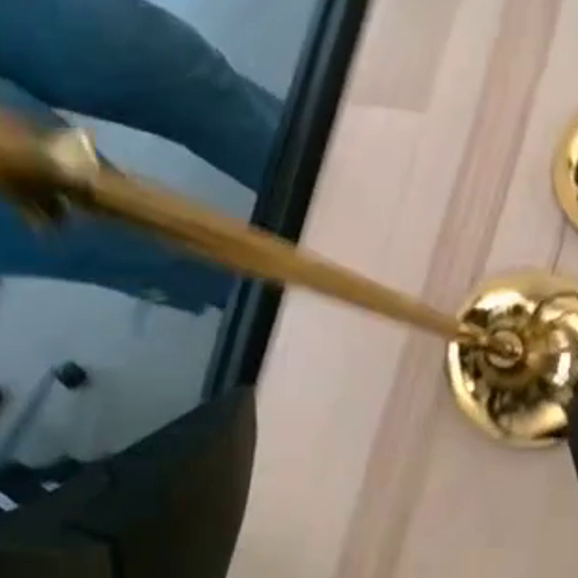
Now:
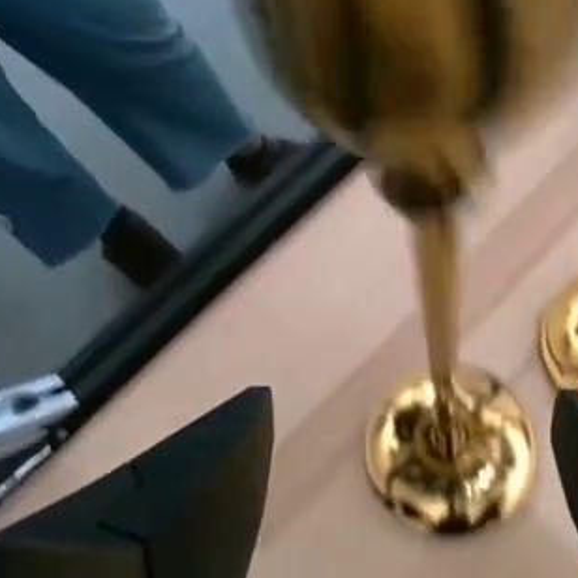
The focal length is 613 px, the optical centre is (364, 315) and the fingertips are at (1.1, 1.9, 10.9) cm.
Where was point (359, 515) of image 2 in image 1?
[473, 460]
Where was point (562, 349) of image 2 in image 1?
out of view
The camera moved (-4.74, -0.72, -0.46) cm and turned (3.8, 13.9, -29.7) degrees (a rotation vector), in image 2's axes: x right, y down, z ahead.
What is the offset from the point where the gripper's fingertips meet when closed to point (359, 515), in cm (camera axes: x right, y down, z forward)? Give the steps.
In image 1: (473, 460)
Lens distortion: small
Without the rotation = (473, 460) rotated by (-3.8, -13.9, 29.7) degrees = (232, 500)
Shift in x = 232 - 359 = -127 px
Pixels from centre = 232 - 364 = -132 px
Depth = (focal length × move right - pixels from centre × move ahead) / shift = (613 × (-4.74) - (-132) × (-0.46)) / (-127) = (-2905.62 - 60.72) / (-127) = -2966.34 / (-127) = 23.4 cm
Right of the camera = (x - centre x) × depth / focal length = (359 - 364) × 23.4 / 613 = -0.2 cm
Down from the camera = (y - centre y) × depth / focal length = (515 - 315) × 23.4 / 613 = 7.6 cm
Offset = (right, down, depth) - fingertips = (-0.2, 7.6, 23.4) - (1.1, 1.9, 10.9) = (-1.3, 5.7, 12.5) cm
Is that point where the fingertips would close? no
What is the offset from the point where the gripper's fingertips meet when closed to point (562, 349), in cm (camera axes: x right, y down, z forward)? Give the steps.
In image 1: out of view, so can't triangulate
Depth ≈ 24.3 cm
Right of the camera = (x - centre x) × depth / focal length = (562 - 364) × 24.3 / 613 = 7.8 cm
Down from the camera = (y - centre y) × depth / focal length = (349 - 315) × 24.3 / 613 = 1.3 cm
Offset = (right, down, depth) - fingertips = (7.8, 1.3, 24.3) - (1.1, 1.9, 10.9) = (6.7, -0.6, 13.4) cm
Is that point where the fingertips would close? no
